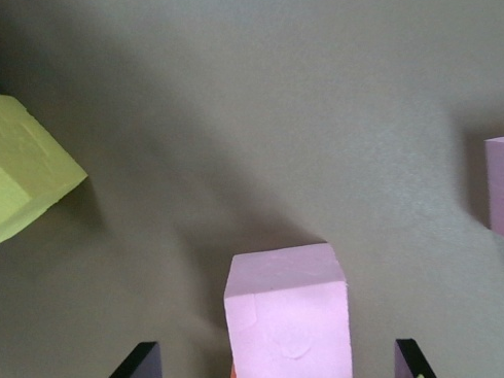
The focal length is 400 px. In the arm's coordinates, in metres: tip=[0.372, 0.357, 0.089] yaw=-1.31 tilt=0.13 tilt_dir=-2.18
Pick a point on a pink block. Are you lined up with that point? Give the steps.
Pink block: at (287, 294)
Spot straight below the gripper: (276, 303)
Offset right in the picture ≈ 0.006 m
Offset up in the picture ≈ 0.005 m
Picture right, in the arm's axes = (cos(yaw), sin(yaw)) = (cos(-1.31), sin(-1.31)) = (0.258, -0.966)
Picture up, in the arm's axes = (-sin(yaw), cos(yaw)) = (0.966, 0.258)
Move = offset right * picture right + offset up * picture up = 0.006 * (0.258, -0.966) + 0.005 * (0.966, 0.258) = (0.006, -0.005) m
New position = tip + move = (0.372, 0.357) + (0.006, -0.005) = (0.378, 0.352) m
Distance to move = sqrt(0.006^2 + (-0.005)^2) = 0.008 m
Lined up (within 0.02 m)? 0.008 < 0.02, so yes
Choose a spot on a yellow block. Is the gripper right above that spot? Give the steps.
Yellow block: at (25, 172)
Spot straight below the gripper: (276, 303)
Offset right in the picture ≈ -0.115 m
Offset up in the picture ≈ 0.068 m
Picture right, in the arm's axes = (cos(yaw), sin(yaw)) = (cos(-1.31), sin(-1.31)) = (0.258, -0.966)
Picture up, in the arm's axes = (-sin(yaw), cos(yaw)) = (0.966, 0.258)
Move = offset right * picture right + offset up * picture up = -0.115 * (0.258, -0.966) + 0.068 * (0.966, 0.258) = (0.036, 0.129) m
New position = tip + move = (0.372, 0.357) + (0.036, 0.129) = (0.408, 0.486) m
Distance to move = sqrt(0.036^2 + 0.129^2) = 0.134 m
Lined up (within 0.02 m)? 0.134 >= 0.02, so no
